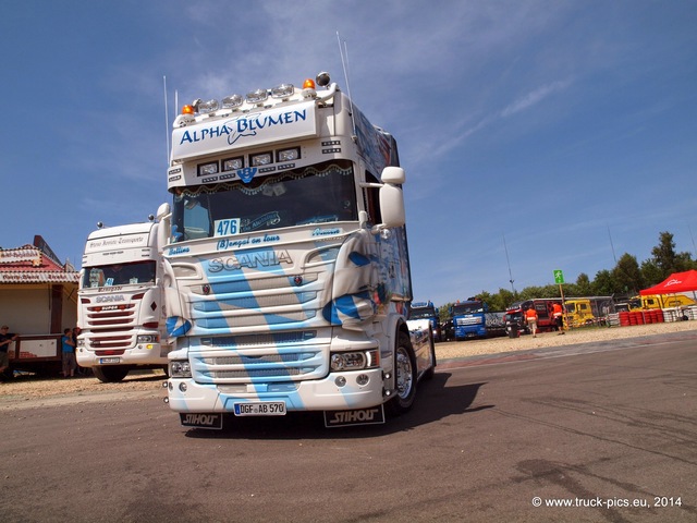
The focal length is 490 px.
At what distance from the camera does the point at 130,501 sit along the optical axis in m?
3.68

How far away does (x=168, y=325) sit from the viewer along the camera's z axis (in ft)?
18.8

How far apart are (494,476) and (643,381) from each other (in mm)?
5286

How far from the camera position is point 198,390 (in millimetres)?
5500

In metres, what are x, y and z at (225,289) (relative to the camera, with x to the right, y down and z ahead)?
(-1.35, 0.31, 5.45)

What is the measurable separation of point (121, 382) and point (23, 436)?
8.18 metres

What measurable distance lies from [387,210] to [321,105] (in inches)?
58.0

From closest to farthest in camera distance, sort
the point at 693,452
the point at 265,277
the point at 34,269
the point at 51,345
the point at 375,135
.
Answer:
the point at 693,452 < the point at 265,277 < the point at 375,135 < the point at 51,345 < the point at 34,269

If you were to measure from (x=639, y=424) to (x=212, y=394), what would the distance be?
451 centimetres

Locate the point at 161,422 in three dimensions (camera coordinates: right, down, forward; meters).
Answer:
(-2.64, 2.27, 7.01)

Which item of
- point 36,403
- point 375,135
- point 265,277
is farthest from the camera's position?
point 36,403

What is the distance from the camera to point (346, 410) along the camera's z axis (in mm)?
5254

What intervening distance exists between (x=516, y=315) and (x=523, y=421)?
31.7m

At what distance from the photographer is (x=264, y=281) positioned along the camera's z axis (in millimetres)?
5324

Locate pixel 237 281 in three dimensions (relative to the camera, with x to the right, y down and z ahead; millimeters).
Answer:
(-1209, 220, 5414)

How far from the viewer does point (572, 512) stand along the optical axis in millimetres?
3064

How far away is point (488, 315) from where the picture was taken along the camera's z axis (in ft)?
114

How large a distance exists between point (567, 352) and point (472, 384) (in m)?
6.29

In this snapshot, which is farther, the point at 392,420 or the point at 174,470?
the point at 392,420

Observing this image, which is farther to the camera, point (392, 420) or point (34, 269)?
point (34, 269)

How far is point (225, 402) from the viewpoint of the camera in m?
5.38

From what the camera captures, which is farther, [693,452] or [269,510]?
[693,452]

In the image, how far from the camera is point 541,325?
35.3 m
